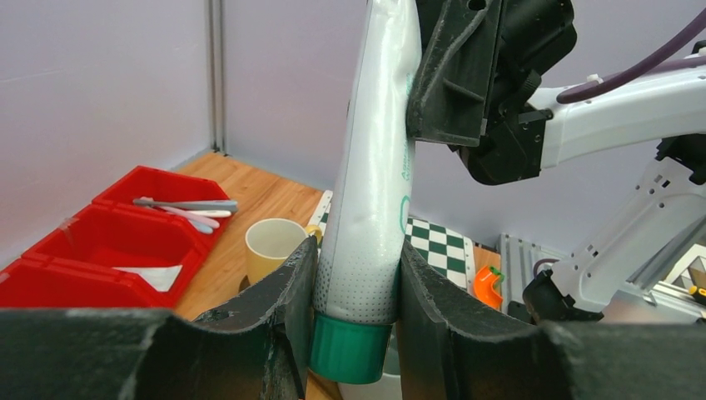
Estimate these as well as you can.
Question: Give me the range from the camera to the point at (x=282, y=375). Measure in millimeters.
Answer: 75 millimeters.

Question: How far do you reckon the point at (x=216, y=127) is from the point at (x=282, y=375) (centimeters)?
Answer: Approximately 91.1 centimeters.

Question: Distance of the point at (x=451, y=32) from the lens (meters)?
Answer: The camera is 0.149 meters from the point at (x=451, y=32).

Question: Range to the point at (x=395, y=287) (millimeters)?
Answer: The camera is 118 millimeters from the point at (x=395, y=287).

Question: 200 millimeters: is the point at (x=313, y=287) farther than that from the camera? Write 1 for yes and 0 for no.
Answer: 0

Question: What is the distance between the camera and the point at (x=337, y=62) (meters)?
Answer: The point at (x=337, y=62) sits about 0.739 meters away.

